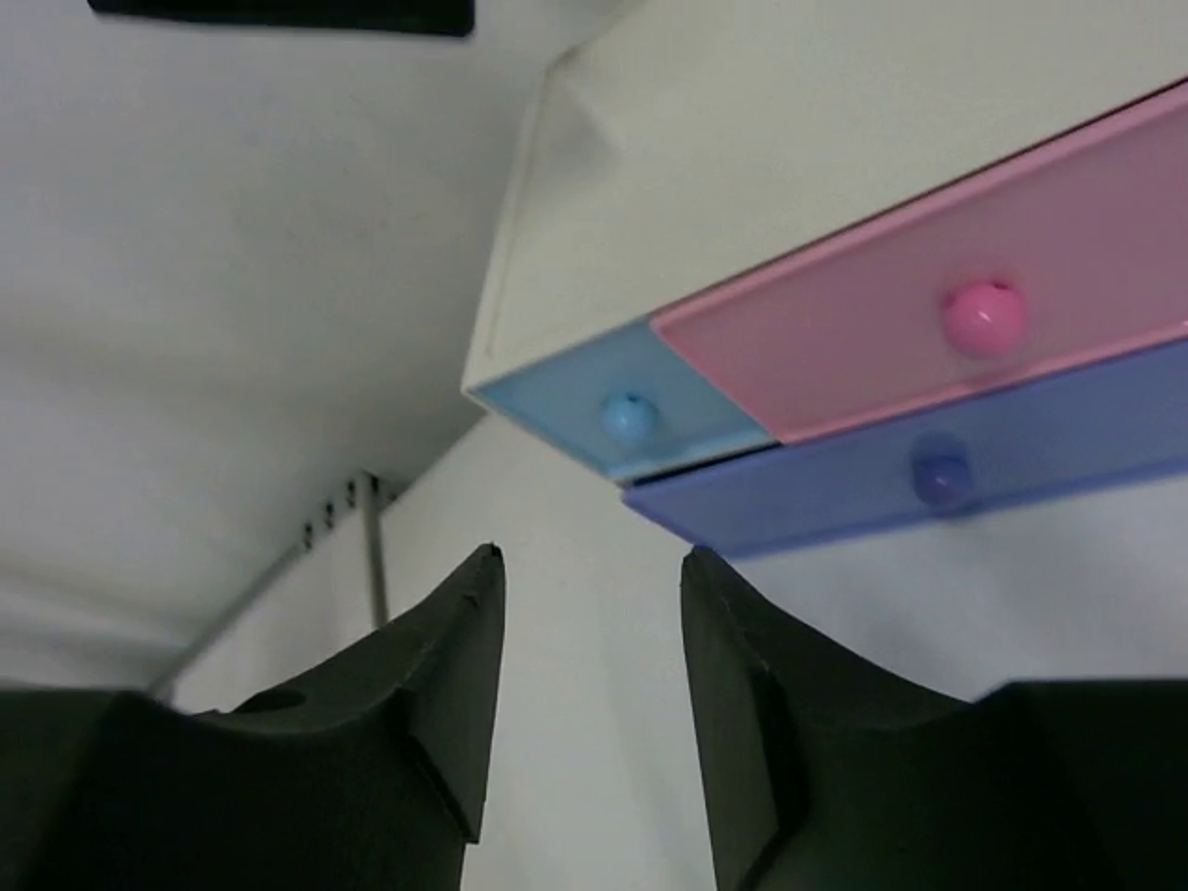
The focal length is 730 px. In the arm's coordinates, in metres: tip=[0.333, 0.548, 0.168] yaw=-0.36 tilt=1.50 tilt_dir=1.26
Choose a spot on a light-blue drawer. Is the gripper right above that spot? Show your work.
Light-blue drawer: at (620, 403)
Going straight down, the gripper lands at: (903, 736)
Gap right in the image ≈ -0.025 m
Gap up in the image ≈ 0.084 m
Image right, in the arm's axes = (cos(yaw), sin(yaw)) = (cos(-0.36), sin(-0.36)) = (0.936, -0.352)
Image up, in the arm's axes = (-sin(yaw), cos(yaw)) = (0.352, 0.936)
Move = gap right × image right + gap up × image up = -0.025 × (0.936, -0.352) + 0.084 × (0.352, 0.936) = (0.006, 0.087) m
Target = tip + move = (0.333, 0.548) + (0.006, 0.087) = (0.339, 0.635) m
Distance to move = √(0.006² + 0.087²) = 0.087 m
Lined up (within 0.02 m)? 0.087 ≥ 0.02, so no
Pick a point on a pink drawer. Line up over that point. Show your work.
Pink drawer: at (1042, 264)
Going straight down, the gripper lands at: (903, 736)
Gap right in the image ≈ 0.096 m
Gap up in the image ≈ 0.071 m
Image right, in the arm's axes = (cos(yaw), sin(yaw)) = (cos(-0.36), sin(-0.36)) = (0.936, -0.352)
Image up, in the arm's axes = (-sin(yaw), cos(yaw)) = (0.352, 0.936)
Move = gap right × image right + gap up × image up = 0.096 × (0.936, -0.352) + 0.071 × (0.352, 0.936) = (0.115, 0.033) m
Target = tip + move = (0.333, 0.548) + (0.115, 0.033) = (0.448, 0.581) m
Distance to move = √(0.115² + 0.033²) = 0.120 m
Already lined up (within 0.02 m)? 0.120 ≥ 0.02, so no
